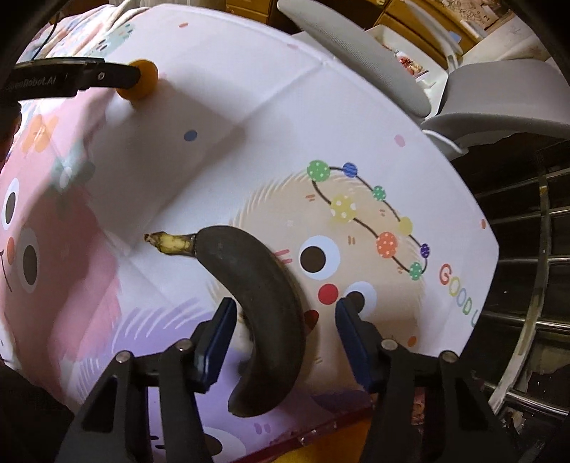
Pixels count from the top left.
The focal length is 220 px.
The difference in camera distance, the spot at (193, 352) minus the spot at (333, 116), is -8.2 cm.
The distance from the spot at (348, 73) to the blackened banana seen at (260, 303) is 22.4 cm.
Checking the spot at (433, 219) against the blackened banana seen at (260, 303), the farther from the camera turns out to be the spot at (433, 219).
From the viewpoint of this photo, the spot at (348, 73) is 16.3 cm away.
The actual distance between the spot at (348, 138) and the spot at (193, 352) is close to 17.7 cm.
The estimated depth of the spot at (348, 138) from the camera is 15.7 cm.
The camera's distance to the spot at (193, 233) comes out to 13.4 cm.
